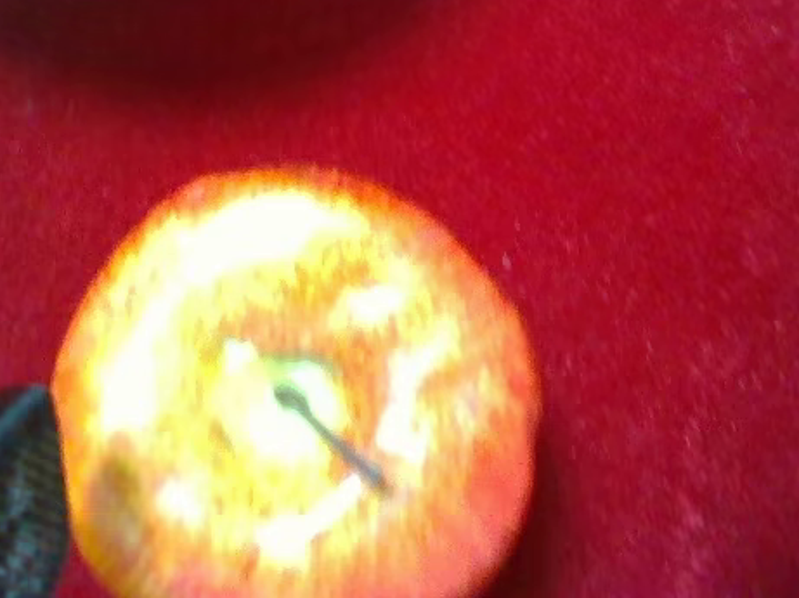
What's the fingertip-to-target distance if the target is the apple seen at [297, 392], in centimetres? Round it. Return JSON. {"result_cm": 3}
